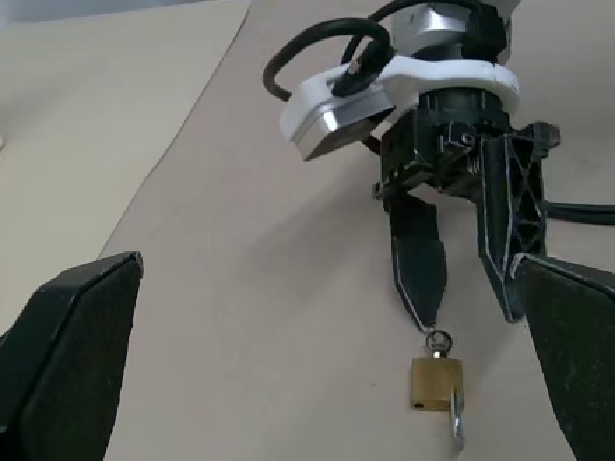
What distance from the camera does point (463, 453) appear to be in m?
0.229

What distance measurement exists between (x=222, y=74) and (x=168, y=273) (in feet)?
0.879

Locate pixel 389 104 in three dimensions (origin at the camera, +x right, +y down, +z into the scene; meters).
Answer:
(0.036, -0.057, 0.249)

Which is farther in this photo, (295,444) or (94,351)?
(295,444)

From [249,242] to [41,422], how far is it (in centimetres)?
29.3

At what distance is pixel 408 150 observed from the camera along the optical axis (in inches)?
9.97

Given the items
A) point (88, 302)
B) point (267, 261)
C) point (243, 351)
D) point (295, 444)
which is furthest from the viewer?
point (267, 261)

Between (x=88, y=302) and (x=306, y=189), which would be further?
(x=306, y=189)

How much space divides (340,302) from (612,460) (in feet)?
0.740

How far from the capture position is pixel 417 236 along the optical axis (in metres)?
0.307

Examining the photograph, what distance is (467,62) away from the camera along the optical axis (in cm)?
25.4

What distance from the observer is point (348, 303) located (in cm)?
30.0

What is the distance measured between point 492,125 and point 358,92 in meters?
0.061

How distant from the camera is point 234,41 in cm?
60.0

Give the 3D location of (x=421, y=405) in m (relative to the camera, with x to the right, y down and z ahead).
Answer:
(0.051, 0.079, 0.248)

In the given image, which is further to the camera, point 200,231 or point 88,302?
point 200,231

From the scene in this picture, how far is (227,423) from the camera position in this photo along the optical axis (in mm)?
258

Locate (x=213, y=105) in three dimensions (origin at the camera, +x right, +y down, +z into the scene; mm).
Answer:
(-87, -115, 502)

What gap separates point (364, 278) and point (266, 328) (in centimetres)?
6.2

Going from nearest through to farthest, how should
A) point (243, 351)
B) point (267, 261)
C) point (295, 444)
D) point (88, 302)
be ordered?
point (88, 302), point (295, 444), point (243, 351), point (267, 261)

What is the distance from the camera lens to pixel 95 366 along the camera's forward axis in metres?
0.076

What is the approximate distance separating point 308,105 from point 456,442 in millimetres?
157

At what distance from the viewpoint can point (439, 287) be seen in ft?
0.951
